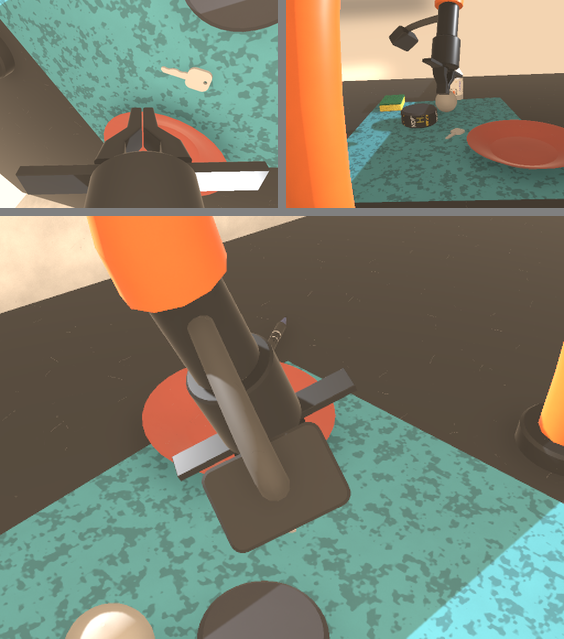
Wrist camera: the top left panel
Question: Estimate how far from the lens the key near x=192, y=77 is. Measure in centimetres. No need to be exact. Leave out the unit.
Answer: 21

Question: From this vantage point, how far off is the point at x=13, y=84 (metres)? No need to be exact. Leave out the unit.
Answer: 0.37

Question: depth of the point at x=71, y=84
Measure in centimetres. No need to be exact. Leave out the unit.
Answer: 30

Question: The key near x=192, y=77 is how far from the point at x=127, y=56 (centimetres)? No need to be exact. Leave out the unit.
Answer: 8

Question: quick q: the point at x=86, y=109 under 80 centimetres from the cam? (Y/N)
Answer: Y

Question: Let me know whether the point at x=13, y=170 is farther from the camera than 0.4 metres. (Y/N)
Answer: Y

